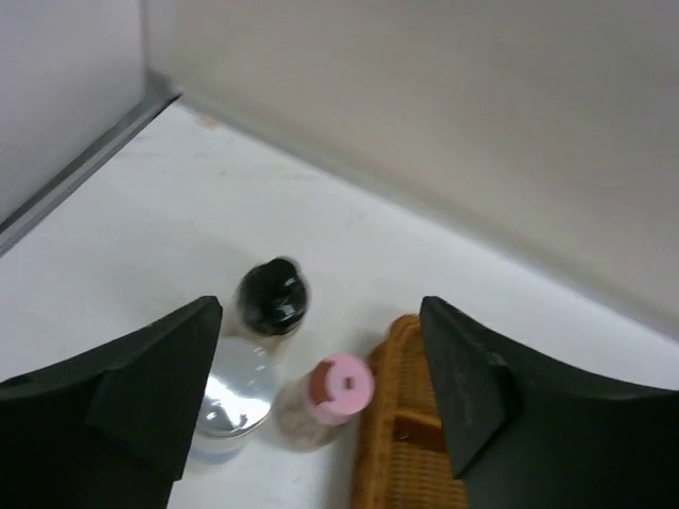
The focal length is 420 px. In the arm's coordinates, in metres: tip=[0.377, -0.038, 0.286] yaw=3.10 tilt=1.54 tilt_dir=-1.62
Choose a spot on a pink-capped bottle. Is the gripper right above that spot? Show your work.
Pink-capped bottle: pixel (312, 408)
Spot straight below the gripper: (254, 410)
Error right in the picture: about 0.052 m
Error up in the picture: about 0.024 m
Picture right, in the arm's axes = (cos(yaw), sin(yaw)) = (cos(3.10), sin(3.10)) = (-0.999, 0.042)
Picture up, in the arm's axes = (-sin(yaw), cos(yaw)) = (-0.042, -0.999)
Move = error right * picture right + error up * picture up = 0.052 * (-0.999, 0.042) + 0.024 * (-0.042, -0.999) = (-0.053, -0.022) m
Target = tip + move = (0.377, -0.038) + (-0.053, -0.022) = (0.324, -0.060) m
Length of the move = sqrt((-0.053)^2 + (-0.022)^2) = 0.057 m
Lined up (within 0.02 m)? 0.057 >= 0.02, so no
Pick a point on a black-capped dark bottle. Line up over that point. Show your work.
Black-capped dark bottle: pixel (272, 294)
Spot straight below the gripper: (254, 410)
Error right in the picture: about 0.007 m
Error up in the picture: about 0.094 m
Picture right, in the arm's axes = (cos(yaw), sin(yaw)) = (cos(3.10), sin(3.10)) = (-0.999, 0.042)
Picture up, in the arm's axes = (-sin(yaw), cos(yaw)) = (-0.042, -0.999)
Move = error right * picture right + error up * picture up = 0.007 * (-0.999, 0.042) + 0.094 * (-0.042, -0.999) = (-0.011, -0.094) m
Target = tip + move = (0.377, -0.038) + (-0.011, -0.094) = (0.366, -0.132) m
Length of the move = sqrt((-0.011)^2 + (-0.094)^2) = 0.095 m
Already lined up (within 0.02 m)? 0.095 >= 0.02, so no
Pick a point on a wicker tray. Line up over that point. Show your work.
Wicker tray: pixel (401, 469)
Spot straight below the gripper: (254, 410)
Error right in the picture: about 0.162 m
Error up in the picture: about 0.003 m
Picture right, in the arm's axes = (cos(yaw), sin(yaw)) = (cos(3.10), sin(3.10)) = (-0.999, 0.042)
Picture up, in the arm's axes = (-sin(yaw), cos(yaw)) = (-0.042, -0.999)
Move = error right * picture right + error up * picture up = 0.162 * (-0.999, 0.042) + 0.003 * (-0.042, -0.999) = (-0.162, 0.004) m
Target = tip + move = (0.377, -0.038) + (-0.162, 0.004) = (0.215, -0.034) m
Length of the move = sqrt((-0.162)^2 + 0.004^2) = 0.162 m
Already lined up (within 0.02 m)? 0.162 >= 0.02, so no
